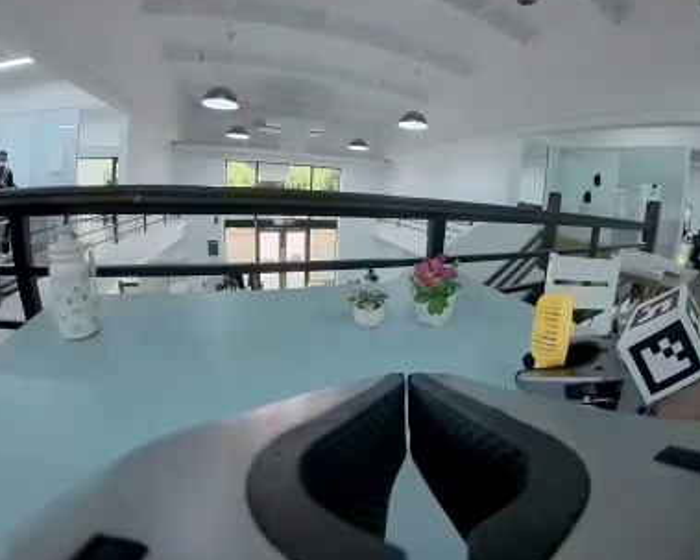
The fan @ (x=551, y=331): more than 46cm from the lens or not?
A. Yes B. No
B. No
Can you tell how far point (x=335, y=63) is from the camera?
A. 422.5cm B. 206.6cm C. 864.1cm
A. 422.5cm
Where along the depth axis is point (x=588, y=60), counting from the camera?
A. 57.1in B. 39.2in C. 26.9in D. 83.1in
D. 83.1in
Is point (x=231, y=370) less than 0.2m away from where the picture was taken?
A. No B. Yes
A. No
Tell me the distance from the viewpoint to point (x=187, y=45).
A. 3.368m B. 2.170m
A. 3.368m
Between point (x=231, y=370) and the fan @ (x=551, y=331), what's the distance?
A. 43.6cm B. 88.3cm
A. 43.6cm
